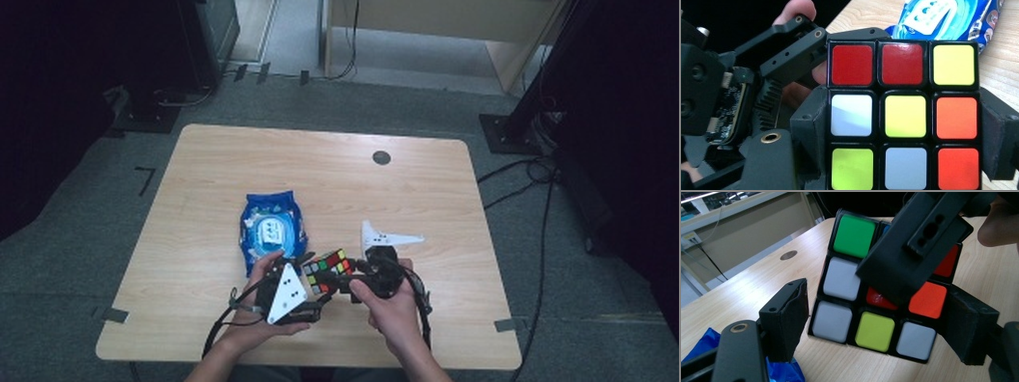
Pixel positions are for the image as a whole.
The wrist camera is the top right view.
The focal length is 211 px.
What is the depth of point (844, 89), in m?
0.081
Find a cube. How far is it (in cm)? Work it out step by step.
Pixel: (903, 117)
Opposite edges: (828, 117), (980, 117)
Size in the image = 980 - 828 = 152 px
True size ≈ 5.9 cm
Depth = focal length × true size / size in the image = 211 × 5.9 / 152 = 8.2 cm
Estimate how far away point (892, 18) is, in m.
0.358
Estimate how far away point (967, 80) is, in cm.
8.3
